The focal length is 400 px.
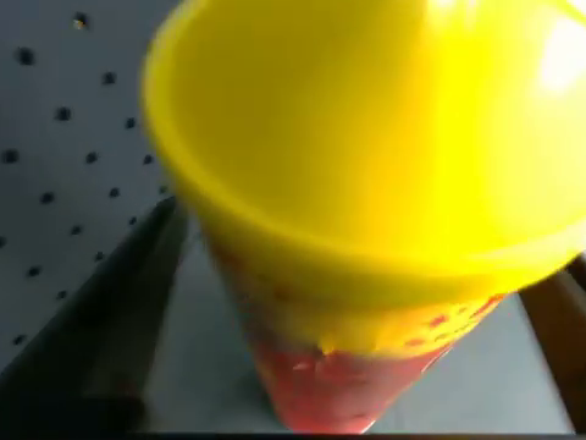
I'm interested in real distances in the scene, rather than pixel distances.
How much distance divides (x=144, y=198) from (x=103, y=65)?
0.08 meters

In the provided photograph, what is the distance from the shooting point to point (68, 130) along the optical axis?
0.18m

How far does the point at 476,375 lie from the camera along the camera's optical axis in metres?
0.22

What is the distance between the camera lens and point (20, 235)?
0.18 metres

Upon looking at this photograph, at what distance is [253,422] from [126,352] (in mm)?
160

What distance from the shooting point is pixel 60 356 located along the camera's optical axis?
0.244ft

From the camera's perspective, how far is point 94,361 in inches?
2.89

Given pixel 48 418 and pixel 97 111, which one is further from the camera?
pixel 97 111

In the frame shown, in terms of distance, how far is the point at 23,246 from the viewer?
181 mm

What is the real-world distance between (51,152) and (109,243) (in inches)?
2.47

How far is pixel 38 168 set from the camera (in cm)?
17.3

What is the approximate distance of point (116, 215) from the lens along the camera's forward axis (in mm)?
220

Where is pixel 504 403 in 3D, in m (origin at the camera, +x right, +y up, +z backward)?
(0.118, -0.103, -0.214)

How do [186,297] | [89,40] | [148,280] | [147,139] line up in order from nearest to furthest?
[148,280] < [89,40] < [147,139] < [186,297]

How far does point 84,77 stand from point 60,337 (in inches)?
5.37

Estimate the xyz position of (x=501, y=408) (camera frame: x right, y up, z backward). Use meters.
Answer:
(0.116, -0.105, -0.213)

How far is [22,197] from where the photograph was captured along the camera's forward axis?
172 mm

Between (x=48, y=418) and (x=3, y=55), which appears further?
(x=3, y=55)

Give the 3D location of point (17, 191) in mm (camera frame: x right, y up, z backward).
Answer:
(-113, 12, -169)

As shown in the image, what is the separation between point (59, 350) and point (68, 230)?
13.9 cm

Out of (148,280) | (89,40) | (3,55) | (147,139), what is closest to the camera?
(148,280)

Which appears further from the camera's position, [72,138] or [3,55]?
[72,138]

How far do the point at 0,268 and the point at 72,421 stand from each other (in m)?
0.14
